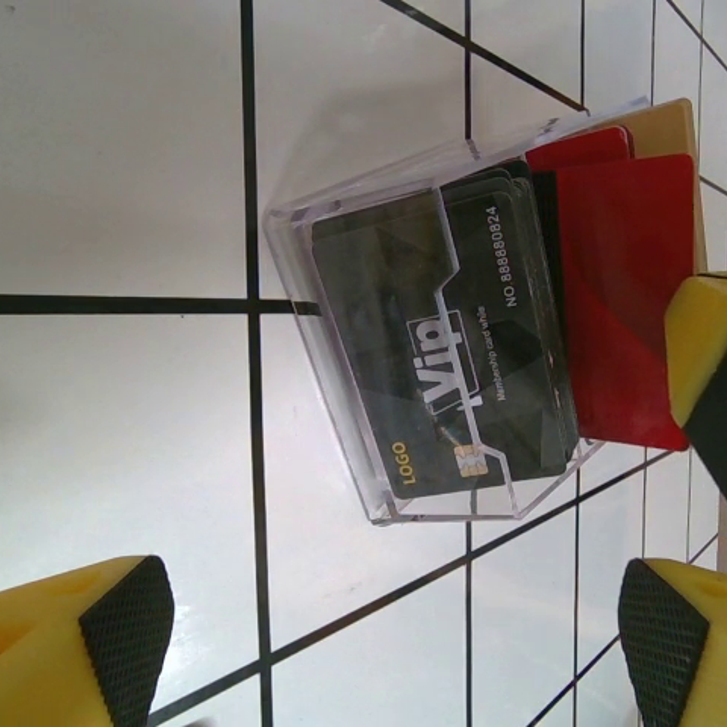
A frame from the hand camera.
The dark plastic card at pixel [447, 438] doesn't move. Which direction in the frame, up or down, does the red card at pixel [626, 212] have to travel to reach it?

down

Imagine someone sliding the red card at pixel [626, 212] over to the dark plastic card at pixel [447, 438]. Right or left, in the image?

left

